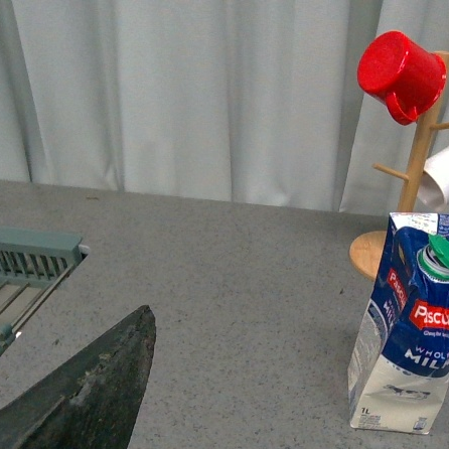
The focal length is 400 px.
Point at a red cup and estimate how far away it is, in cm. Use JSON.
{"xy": [401, 77], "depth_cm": 39.8}
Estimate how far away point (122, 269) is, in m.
0.553
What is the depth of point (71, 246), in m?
0.583
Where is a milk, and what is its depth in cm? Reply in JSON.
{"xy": [414, 333], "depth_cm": 28.3}
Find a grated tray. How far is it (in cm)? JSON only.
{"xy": [11, 273], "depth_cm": 61.2}
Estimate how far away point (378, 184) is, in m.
0.683
